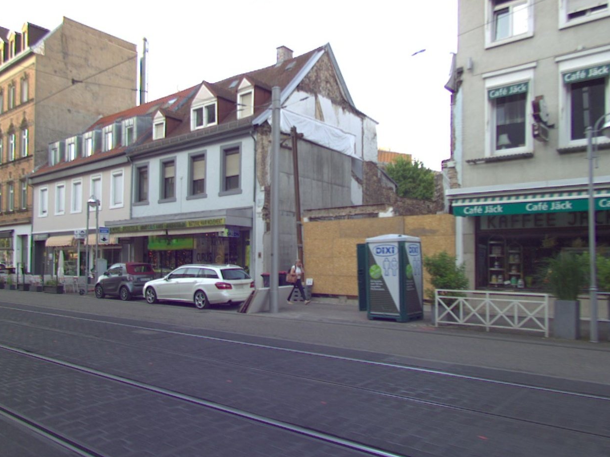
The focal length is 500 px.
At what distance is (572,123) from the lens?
14629 millimetres

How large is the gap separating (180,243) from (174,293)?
688cm

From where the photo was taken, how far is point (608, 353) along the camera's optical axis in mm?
9393

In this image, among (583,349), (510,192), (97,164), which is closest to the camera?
(583,349)

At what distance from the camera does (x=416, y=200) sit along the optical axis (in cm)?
3265

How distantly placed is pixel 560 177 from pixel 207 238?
1526cm

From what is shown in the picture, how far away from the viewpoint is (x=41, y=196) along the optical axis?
110 feet

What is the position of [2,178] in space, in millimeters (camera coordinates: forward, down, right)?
(37362, -3913, -23992)

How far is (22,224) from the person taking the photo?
34.4 m

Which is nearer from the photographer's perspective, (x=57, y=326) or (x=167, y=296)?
(x=57, y=326)

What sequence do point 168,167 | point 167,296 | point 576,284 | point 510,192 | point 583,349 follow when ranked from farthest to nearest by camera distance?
point 168,167 > point 167,296 > point 510,192 > point 576,284 > point 583,349

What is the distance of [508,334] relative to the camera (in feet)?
37.6

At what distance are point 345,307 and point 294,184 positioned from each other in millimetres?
5325

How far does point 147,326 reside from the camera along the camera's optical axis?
1072 centimetres

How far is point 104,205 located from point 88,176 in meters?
2.65

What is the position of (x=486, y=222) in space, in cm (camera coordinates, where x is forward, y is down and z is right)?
(1565, -17, 545)

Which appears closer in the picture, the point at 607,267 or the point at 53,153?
the point at 607,267

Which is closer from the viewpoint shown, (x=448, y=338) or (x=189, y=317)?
(x=448, y=338)

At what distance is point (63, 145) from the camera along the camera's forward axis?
33763 mm

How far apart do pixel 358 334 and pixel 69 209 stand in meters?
25.9

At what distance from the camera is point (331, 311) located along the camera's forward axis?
16.3 meters

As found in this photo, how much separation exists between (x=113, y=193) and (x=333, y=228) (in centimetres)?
1543

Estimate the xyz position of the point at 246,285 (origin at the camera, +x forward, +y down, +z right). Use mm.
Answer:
(16797, 1896, -2028)
